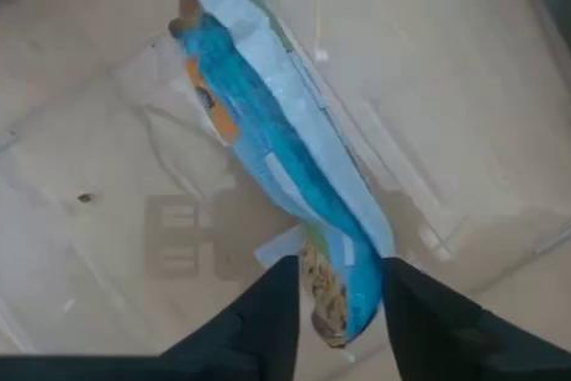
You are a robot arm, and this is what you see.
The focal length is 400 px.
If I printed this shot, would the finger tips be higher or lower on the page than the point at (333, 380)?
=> The finger tips are higher in the shot.
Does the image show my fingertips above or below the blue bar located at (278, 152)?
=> The fingertips appear below the blue bar located at (278, 152) in the image.
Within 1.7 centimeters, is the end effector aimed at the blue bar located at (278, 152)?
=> no
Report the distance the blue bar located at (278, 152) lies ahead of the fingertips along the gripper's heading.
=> Around 10 millimeters forward.
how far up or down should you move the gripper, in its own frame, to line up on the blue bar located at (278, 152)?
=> The gripper should go 35 millimeters up.
